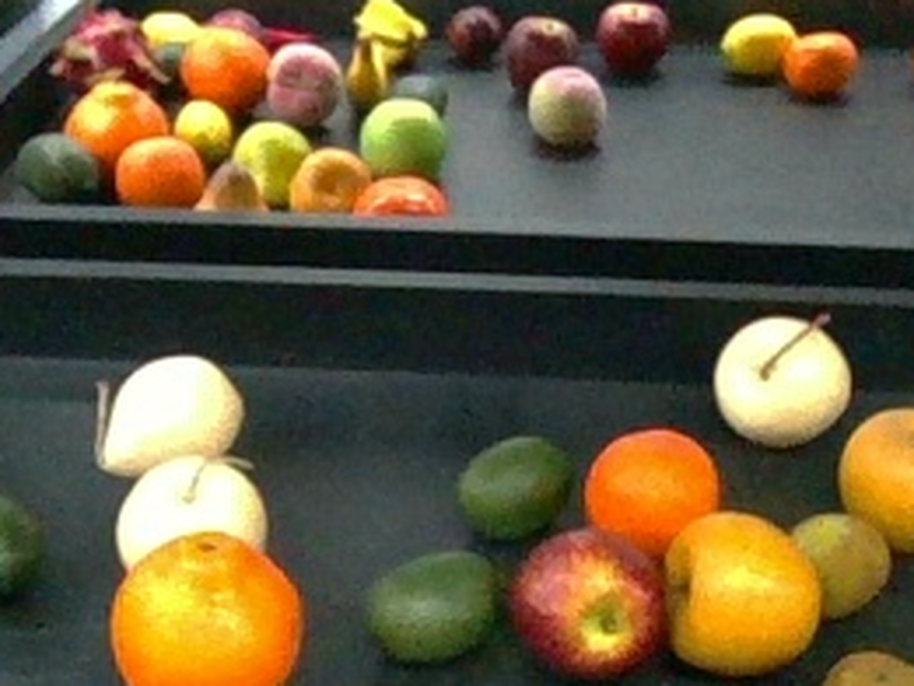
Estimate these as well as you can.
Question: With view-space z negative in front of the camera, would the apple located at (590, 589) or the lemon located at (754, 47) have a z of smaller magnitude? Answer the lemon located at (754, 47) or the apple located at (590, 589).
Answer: The apple

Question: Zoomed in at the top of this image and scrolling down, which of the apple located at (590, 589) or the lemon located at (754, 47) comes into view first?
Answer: The lemon

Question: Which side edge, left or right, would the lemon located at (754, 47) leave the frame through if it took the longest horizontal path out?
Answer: Left

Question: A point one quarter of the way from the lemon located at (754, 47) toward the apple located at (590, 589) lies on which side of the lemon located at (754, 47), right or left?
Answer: Left

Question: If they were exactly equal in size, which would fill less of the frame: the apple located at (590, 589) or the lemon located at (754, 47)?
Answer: The lemon

